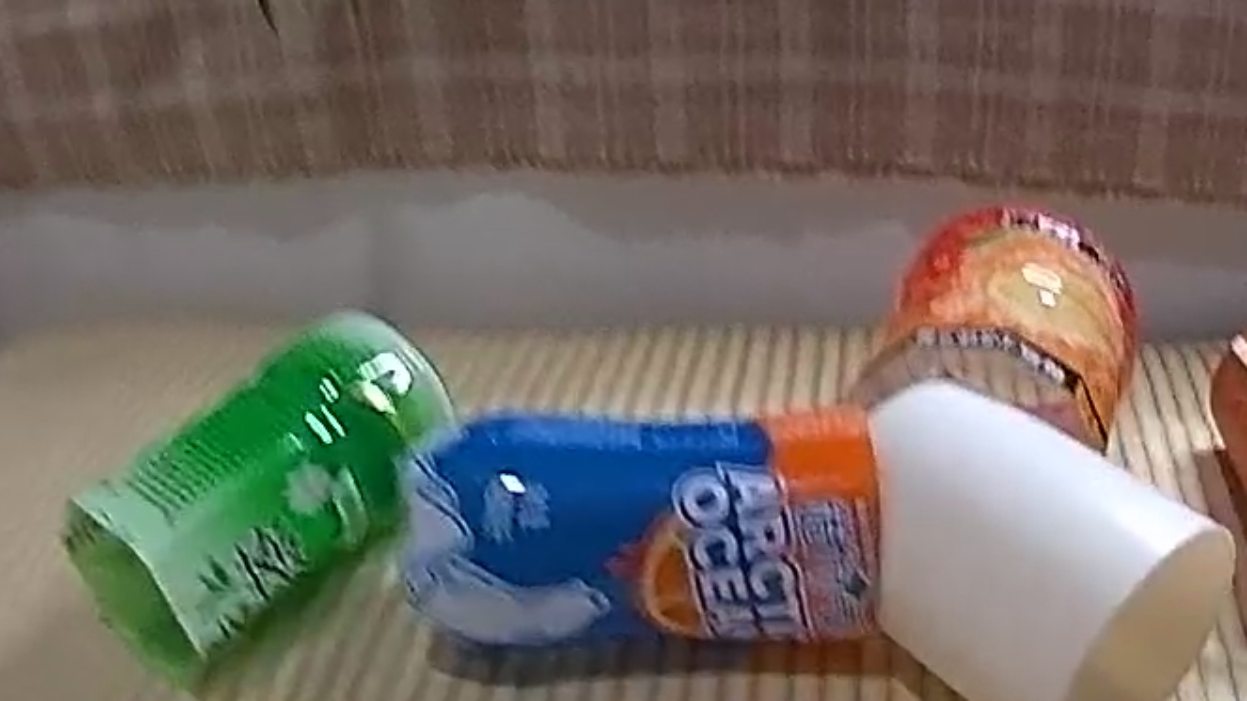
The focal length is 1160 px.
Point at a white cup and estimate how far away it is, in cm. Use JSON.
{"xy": [1046, 579], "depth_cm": 25.5}
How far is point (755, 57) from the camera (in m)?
0.42
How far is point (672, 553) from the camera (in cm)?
28.8
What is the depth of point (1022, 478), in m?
0.27
